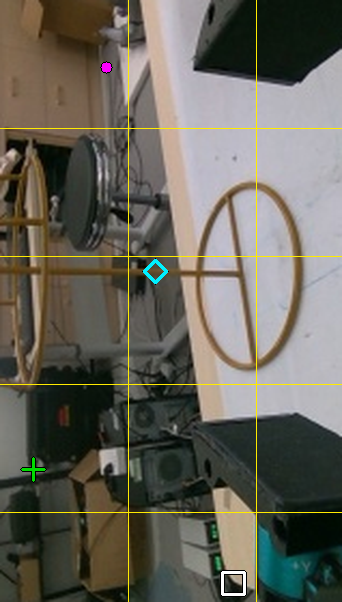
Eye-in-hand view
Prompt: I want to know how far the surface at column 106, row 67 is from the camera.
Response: about 3.09 m

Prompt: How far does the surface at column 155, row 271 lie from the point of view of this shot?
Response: about 0.38 m

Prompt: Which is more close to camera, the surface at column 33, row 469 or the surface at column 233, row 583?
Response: the surface at column 233, row 583

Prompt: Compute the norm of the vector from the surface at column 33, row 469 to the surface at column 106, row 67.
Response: about 2.62 m

